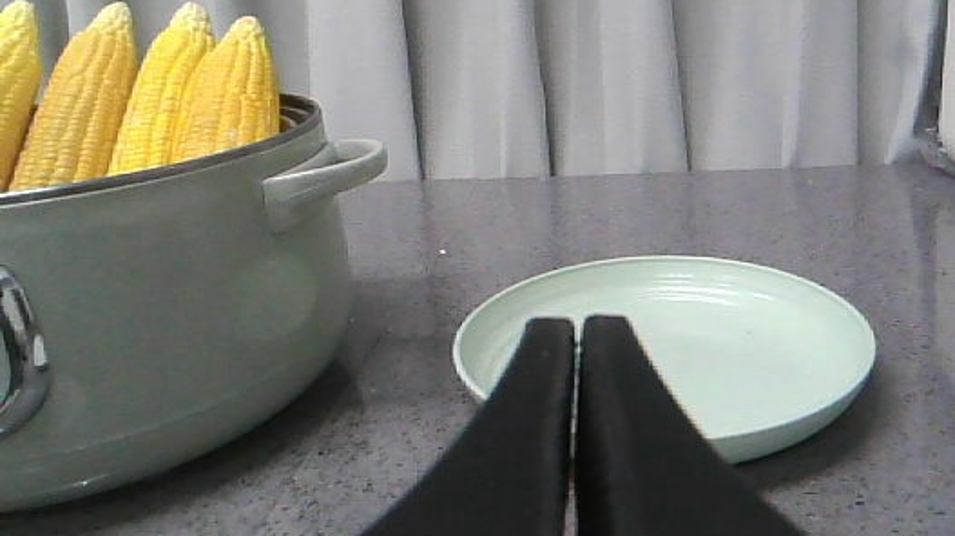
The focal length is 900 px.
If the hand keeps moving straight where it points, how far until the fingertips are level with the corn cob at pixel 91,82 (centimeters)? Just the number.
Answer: 36
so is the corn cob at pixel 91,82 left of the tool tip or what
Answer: Yes.
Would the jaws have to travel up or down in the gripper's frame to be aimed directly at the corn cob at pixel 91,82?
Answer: down
